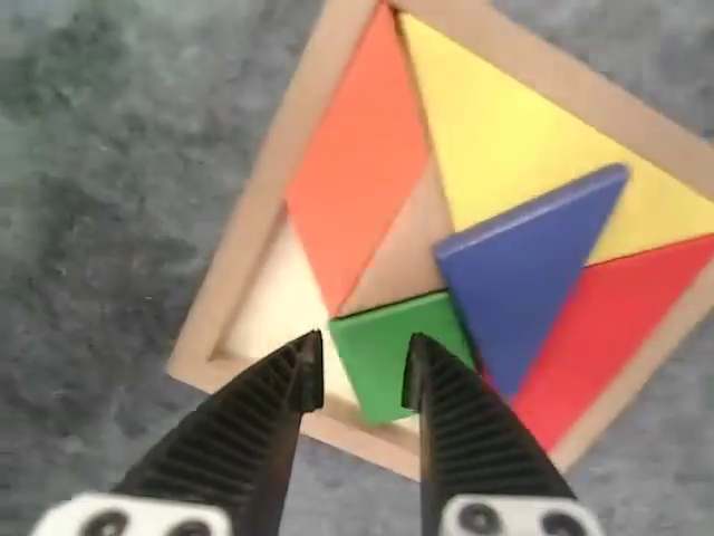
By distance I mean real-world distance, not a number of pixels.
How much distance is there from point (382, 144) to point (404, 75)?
16 millimetres

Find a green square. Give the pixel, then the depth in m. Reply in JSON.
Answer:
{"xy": [385, 352], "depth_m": 0.135}

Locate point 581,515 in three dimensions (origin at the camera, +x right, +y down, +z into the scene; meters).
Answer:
(0.033, 0.036, 0.073)

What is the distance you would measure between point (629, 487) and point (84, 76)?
7.87 inches

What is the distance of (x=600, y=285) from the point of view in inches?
4.99

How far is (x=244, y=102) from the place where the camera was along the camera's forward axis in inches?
4.87

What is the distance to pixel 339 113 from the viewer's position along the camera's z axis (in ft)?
0.390

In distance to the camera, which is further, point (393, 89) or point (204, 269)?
point (204, 269)

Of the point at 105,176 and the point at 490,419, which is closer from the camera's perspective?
the point at 490,419

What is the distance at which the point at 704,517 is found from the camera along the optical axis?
0.565 feet

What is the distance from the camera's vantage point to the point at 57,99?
124 mm

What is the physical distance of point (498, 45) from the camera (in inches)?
4.41

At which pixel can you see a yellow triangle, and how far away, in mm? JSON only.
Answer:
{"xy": [513, 146], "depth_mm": 117}

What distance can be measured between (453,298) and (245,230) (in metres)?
0.055

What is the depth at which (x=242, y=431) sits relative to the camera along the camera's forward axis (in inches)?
3.55

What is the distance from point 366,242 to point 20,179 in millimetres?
90

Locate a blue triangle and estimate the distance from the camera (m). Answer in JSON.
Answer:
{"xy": [519, 269], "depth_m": 0.122}

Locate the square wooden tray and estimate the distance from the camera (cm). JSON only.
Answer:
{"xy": [240, 269], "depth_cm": 13.1}

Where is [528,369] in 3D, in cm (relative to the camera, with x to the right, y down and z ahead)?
(4.6, 2.8, 13.3)

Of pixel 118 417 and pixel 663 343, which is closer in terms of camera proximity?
pixel 663 343

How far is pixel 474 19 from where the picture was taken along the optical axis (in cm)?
11.1

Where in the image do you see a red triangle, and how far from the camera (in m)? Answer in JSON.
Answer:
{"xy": [591, 336], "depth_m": 0.133}
